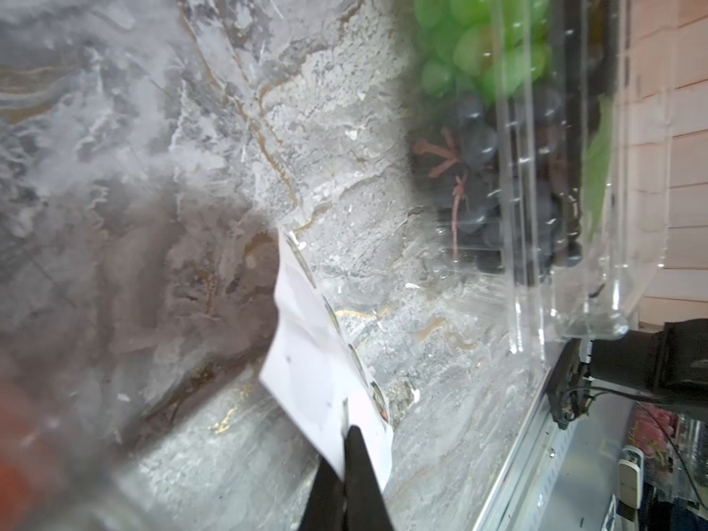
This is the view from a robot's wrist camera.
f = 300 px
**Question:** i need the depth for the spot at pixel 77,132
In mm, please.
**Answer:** Estimated at 84 mm.

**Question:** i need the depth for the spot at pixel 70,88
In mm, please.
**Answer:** Estimated at 83 mm.

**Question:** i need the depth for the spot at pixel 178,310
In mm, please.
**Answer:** Estimated at 102 mm.

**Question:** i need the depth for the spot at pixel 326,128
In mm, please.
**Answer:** Estimated at 136 mm.

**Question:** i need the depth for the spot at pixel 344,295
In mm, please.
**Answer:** Estimated at 146 mm.

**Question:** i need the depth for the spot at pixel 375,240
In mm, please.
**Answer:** Estimated at 157 mm.

